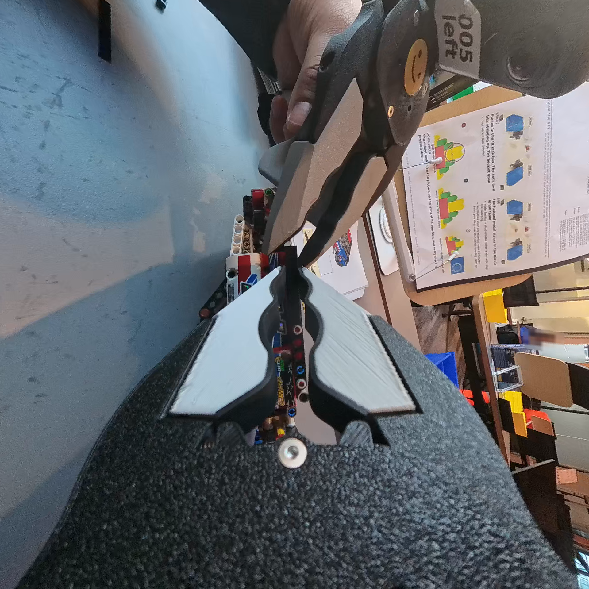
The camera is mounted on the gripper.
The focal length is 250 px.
> Could you tell me how far apart the board at (497,191) and point (546,452) really are?
1: 177 inches
2: 111 inches
3: 282 inches
4: 70 inches
1
> What distance separates point (362,324) from the camera?
1: 1 inch
2: 2 inches
3: 4 inches
3
> I need to know which of point (396,113) and the board at (497,191) is farther from the camera.
1: point (396,113)
2: the board at (497,191)
2
